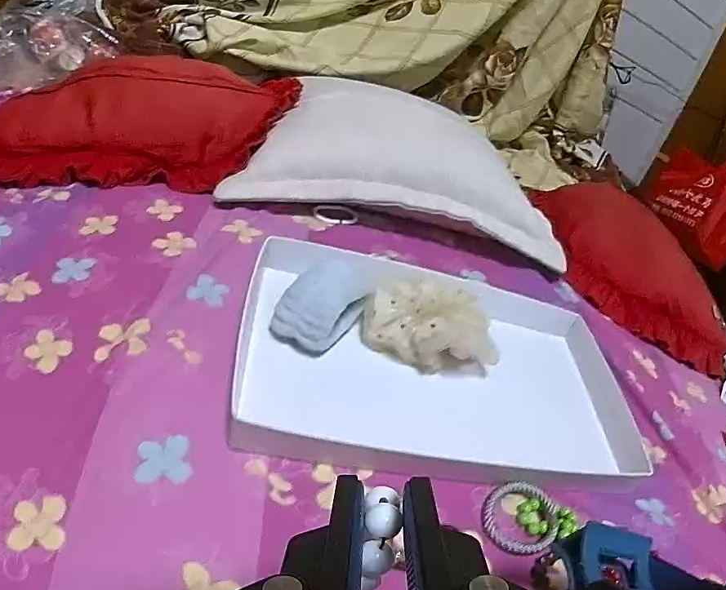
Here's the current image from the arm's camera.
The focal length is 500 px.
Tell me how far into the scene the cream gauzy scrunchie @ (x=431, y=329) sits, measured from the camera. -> 39 cm.
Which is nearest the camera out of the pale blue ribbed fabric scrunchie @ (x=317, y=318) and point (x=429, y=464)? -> Point (x=429, y=464).
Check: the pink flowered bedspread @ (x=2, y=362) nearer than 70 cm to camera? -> Yes.
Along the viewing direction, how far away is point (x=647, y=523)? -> 34 cm.
